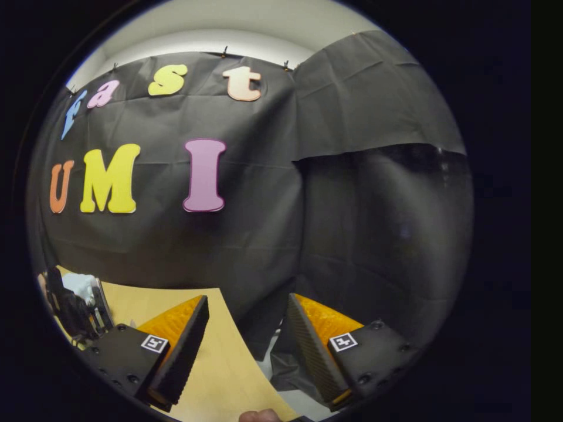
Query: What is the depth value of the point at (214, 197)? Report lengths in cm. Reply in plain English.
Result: Seen from the camera, the point at (214, 197) lies at a depth of 71.9 centimeters.
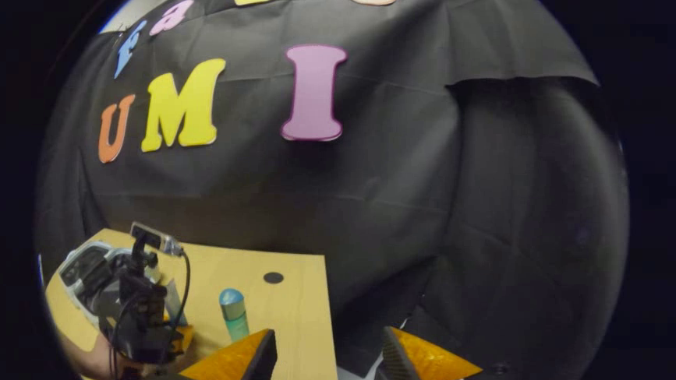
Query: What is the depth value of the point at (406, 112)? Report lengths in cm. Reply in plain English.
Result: Seen from the camera, the point at (406, 112) lies at a depth of 71.9 centimeters.
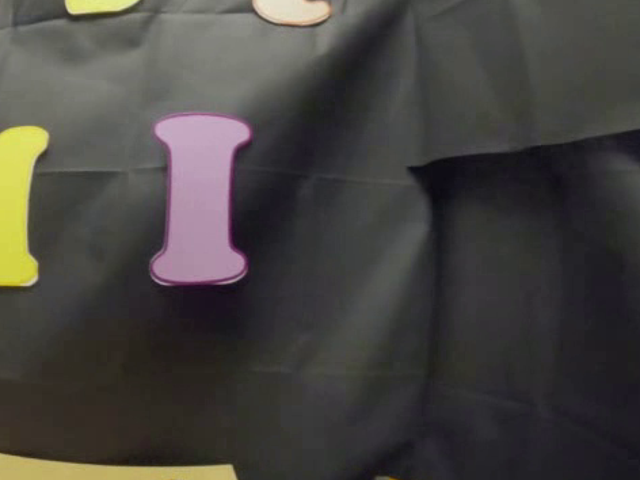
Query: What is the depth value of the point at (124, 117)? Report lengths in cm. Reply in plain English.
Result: Seen from the camera, the point at (124, 117) lies at a depth of 70.2 centimeters.
